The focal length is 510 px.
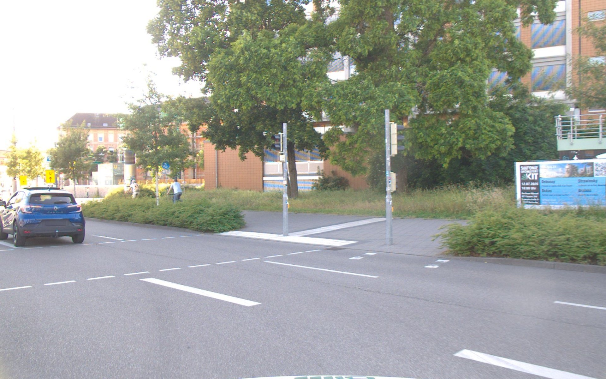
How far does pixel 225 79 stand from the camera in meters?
22.3

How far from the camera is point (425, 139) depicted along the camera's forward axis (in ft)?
74.3

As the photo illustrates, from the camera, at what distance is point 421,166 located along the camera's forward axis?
35281mm

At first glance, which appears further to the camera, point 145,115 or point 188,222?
point 145,115

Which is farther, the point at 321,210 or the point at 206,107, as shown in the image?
the point at 206,107

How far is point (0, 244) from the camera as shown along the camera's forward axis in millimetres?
15031

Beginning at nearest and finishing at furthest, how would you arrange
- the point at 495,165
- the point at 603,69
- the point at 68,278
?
the point at 68,278, the point at 603,69, the point at 495,165

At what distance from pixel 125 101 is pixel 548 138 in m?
21.2

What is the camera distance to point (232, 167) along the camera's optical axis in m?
44.7

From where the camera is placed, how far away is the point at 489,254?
444 inches

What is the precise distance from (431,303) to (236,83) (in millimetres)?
16812

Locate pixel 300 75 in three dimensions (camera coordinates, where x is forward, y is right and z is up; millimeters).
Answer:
(21755, -344, 4504)

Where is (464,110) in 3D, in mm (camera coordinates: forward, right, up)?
(21732, 6672, 3093)

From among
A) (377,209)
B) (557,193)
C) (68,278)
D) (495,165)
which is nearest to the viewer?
(68,278)

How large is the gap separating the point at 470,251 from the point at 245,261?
508 cm

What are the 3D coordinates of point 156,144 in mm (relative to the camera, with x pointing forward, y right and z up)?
(22311, -6643, 1734)

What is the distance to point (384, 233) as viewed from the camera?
52.6 ft

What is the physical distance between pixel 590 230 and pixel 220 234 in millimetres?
11689

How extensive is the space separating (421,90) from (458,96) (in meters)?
5.12

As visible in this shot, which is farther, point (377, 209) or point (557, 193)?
point (377, 209)

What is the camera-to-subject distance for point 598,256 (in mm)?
10049

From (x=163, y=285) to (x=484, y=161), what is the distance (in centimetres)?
2257

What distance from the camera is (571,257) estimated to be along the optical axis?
1044 cm
